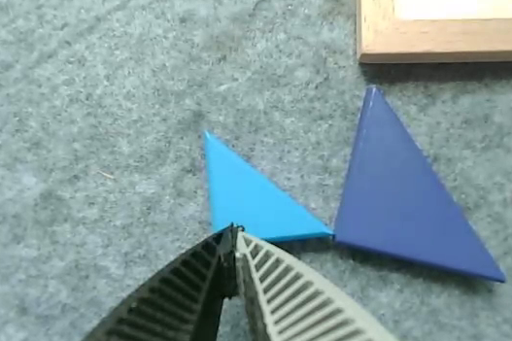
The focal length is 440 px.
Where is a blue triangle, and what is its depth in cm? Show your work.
Location: (398, 213)
Opposite edges: (348, 243), (440, 181)
Apparent size = sqrt((440 - 348)^2 + (243 - 181)^2) = 111 px
Physical size: about 3.1 cm
Distance from the camera = focal length * physical size / apparent size = 440 * 3.1 / 111 = 12.3 cm
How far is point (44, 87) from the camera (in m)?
0.142
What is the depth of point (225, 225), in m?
0.125
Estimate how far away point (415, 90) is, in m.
0.134
